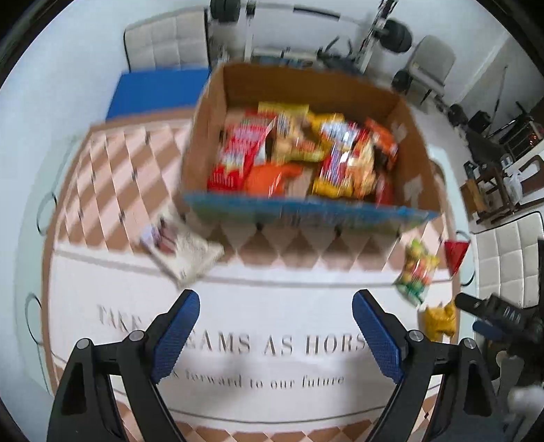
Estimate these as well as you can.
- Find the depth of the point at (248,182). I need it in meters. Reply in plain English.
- From the viewpoint of this photo, the point at (248,182) is 0.276 meters away.
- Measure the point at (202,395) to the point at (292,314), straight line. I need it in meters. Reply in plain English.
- Taking depth into account, the point at (202,395) and the point at (292,314) are 0.190 meters apart.
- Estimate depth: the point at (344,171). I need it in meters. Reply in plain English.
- Seen from the camera, the point at (344,171) lies at a depth of 0.296 meters.
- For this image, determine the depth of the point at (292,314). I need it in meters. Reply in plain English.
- From the viewpoint of this photo, the point at (292,314) is 0.280 meters away.
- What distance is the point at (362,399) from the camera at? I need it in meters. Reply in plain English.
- The point at (362,399) has a depth from the camera of 0.233 meters.
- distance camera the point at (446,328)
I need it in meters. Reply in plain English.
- The depth of the point at (446,328) is 0.243 meters.
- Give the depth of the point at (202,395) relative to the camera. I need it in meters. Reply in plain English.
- The point at (202,395) appears at a camera distance of 0.224 meters.
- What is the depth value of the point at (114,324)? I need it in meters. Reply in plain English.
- From the viewpoint of this photo, the point at (114,324) is 0.246 meters away.
